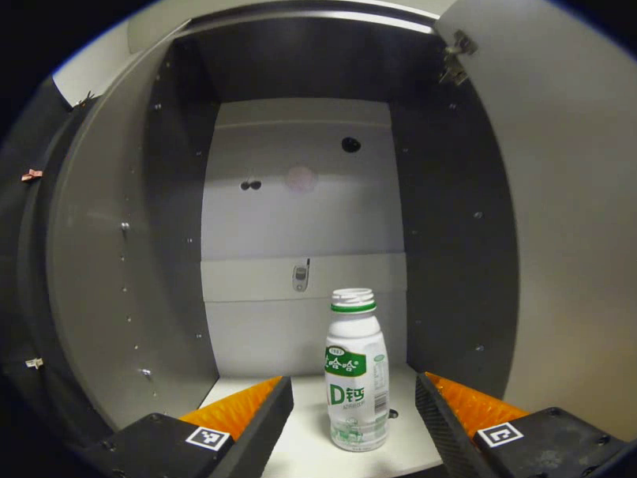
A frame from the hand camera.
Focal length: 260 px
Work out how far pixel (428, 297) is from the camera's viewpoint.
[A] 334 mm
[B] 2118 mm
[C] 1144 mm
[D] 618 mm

A

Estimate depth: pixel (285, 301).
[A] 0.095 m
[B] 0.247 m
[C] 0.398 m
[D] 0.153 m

C

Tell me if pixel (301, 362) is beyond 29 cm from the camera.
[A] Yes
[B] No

A

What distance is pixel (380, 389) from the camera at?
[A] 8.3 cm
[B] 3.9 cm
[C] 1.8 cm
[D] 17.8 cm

D

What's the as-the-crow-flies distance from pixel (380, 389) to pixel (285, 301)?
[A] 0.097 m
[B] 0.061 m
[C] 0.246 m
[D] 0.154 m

C

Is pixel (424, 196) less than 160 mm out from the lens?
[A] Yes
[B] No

B

